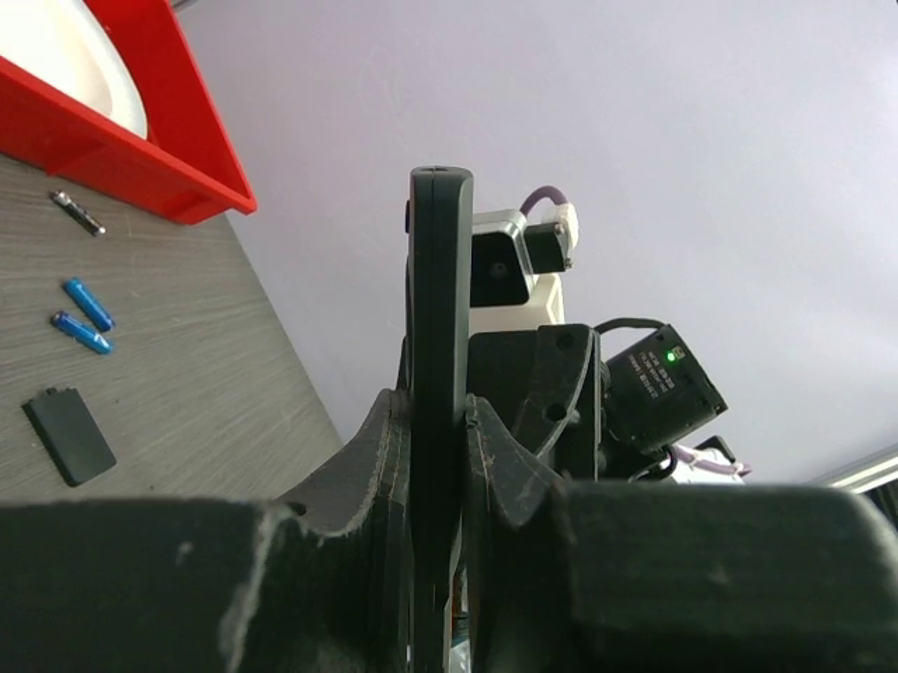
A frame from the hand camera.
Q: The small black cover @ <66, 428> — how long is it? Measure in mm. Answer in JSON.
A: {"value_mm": 57}
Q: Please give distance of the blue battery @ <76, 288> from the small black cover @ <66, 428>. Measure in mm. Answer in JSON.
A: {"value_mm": 111}
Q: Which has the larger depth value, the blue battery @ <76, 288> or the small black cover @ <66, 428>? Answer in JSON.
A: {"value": "blue battery"}
